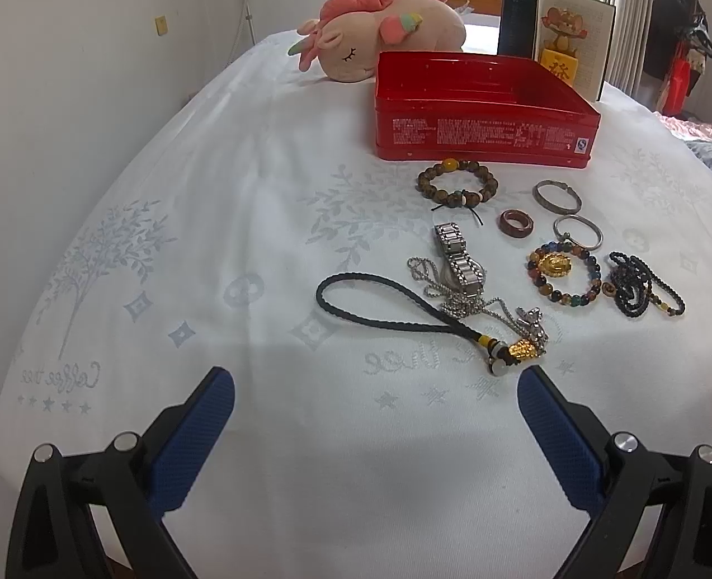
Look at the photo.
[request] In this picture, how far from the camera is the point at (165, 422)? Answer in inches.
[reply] About 3 in.
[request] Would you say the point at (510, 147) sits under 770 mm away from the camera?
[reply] Yep.
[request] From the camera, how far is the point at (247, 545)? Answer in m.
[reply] About 0.14 m.
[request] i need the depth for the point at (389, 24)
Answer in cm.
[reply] About 42 cm.
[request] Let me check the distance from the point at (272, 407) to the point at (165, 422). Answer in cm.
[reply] About 12 cm.
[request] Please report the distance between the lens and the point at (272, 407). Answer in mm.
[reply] About 193 mm.
